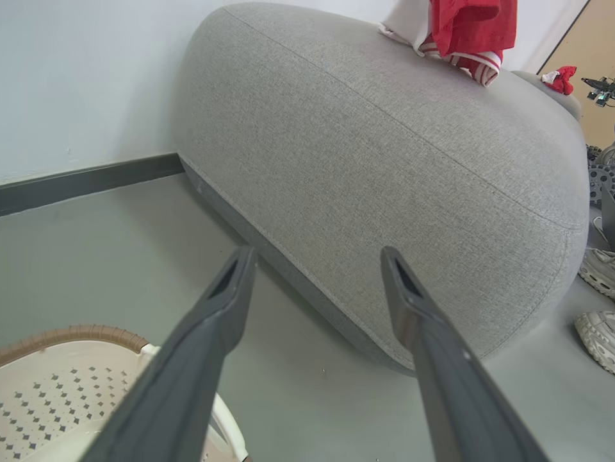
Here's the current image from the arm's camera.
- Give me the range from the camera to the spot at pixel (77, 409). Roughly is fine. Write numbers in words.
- Twenty-seven centimetres.
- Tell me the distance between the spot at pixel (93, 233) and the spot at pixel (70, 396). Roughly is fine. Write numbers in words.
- Twenty-seven centimetres.
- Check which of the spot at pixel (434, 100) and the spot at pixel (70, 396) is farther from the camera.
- The spot at pixel (434, 100).
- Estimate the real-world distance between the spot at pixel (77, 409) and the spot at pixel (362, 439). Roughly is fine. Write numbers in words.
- Thirty-three centimetres.
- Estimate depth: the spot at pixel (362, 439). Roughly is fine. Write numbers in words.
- Thirty-nine centimetres.
